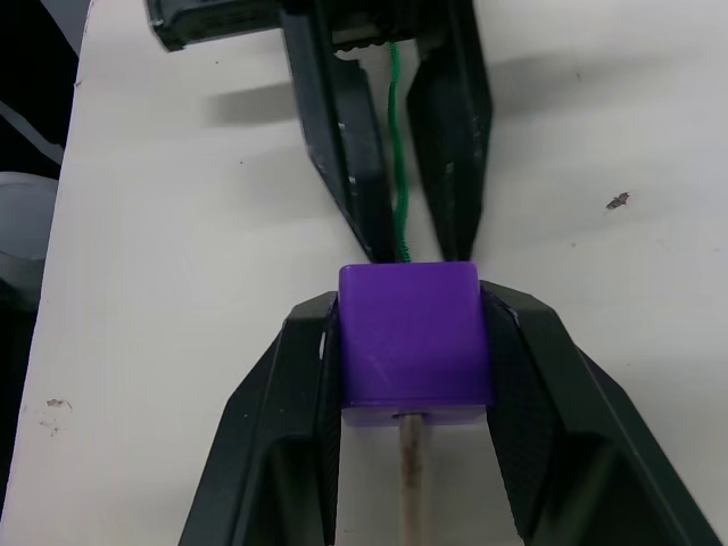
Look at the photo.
Q: I need to know which is nearer the camera, point (389, 33) or point (380, 149).
A) point (380, 149) B) point (389, 33)
A: A) point (380, 149)
Q: Is point (89, 141) nearer to the point the photo was taken from than point (370, 306)?
A) Yes B) No
A: B) No
Q: Which of point (668, 377) or point (130, 123) is the shorter distance from the camera?
A) point (130, 123) B) point (668, 377)
A: B) point (668, 377)
Q: Depth of point (338, 238) from the viewer?
A) 0.117 m B) 0.239 m
A: A) 0.117 m
Q: In the actual world, point (668, 377) is how far from point (89, 141)?
A) 0.175 m B) 0.082 m
A: A) 0.175 m
Q: Say how far point (380, 149) is from point (338, 238).
A) 0.028 m B) 0.053 m
A: A) 0.028 m
